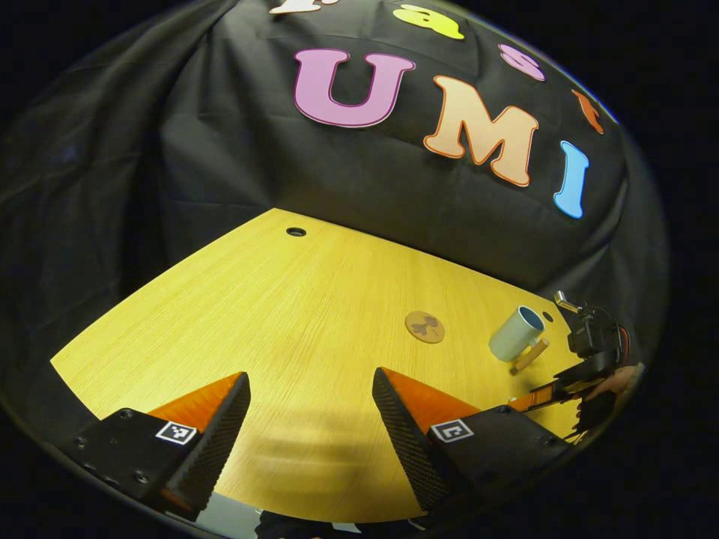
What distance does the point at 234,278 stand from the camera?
364mm

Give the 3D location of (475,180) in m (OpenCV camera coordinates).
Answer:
(0.354, -0.288, 0.601)

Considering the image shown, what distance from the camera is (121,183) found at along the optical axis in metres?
0.356

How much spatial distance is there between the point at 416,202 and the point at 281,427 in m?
0.663

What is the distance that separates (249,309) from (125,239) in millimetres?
551

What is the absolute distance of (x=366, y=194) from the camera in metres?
0.652

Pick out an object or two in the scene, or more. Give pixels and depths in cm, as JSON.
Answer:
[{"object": "desktop", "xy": [297, 314], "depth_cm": 34.8}, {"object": "coaster", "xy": [425, 327], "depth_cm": 42.6}]

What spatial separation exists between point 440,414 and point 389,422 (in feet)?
0.107

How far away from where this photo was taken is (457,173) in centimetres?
59.6

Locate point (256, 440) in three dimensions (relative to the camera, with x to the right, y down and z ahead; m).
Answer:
(-0.091, 0.197, 0.165)

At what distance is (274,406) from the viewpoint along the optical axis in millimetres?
210

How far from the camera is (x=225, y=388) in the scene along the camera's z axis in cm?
10.3

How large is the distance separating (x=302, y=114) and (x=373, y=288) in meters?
0.555

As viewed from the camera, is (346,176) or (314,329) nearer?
(314,329)

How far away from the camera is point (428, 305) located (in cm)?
50.0

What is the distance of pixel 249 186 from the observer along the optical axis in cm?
61.3

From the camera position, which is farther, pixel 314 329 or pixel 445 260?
pixel 445 260
